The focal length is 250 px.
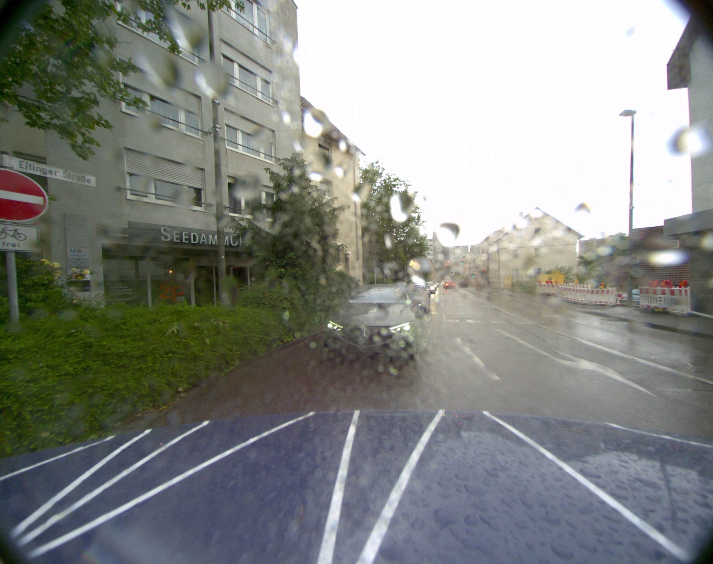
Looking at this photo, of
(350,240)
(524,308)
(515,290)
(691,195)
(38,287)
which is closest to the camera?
(38,287)

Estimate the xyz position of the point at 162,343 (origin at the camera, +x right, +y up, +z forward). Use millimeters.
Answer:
(-2828, -852, 3623)

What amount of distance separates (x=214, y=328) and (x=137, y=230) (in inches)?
233

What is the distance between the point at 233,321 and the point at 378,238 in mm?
20454

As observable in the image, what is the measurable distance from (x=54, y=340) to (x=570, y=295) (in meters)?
24.4

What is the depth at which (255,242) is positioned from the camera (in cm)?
795

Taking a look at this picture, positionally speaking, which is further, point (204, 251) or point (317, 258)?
point (204, 251)

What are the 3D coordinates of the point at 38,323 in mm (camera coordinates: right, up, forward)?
(-4583, -552, 3594)

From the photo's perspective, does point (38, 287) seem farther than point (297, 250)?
No

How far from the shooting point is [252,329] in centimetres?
516

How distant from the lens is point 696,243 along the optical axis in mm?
9512

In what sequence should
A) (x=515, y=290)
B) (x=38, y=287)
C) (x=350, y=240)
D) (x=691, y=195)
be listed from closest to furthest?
(x=38, y=287)
(x=691, y=195)
(x=350, y=240)
(x=515, y=290)

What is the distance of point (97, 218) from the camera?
283 inches

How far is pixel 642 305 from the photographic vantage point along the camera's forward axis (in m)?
11.2

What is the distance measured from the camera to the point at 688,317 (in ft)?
30.1

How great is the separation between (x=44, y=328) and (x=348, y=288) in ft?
30.2

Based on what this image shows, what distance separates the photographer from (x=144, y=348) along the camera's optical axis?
347 cm

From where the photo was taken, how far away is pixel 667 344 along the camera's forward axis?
32.8 feet

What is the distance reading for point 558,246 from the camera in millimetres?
35279

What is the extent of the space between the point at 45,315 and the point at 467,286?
2295 inches

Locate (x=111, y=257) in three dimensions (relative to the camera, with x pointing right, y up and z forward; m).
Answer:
(-9.20, 1.01, 9.36)

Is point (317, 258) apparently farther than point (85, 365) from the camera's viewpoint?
Yes

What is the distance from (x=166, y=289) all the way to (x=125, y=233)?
3.64 metres
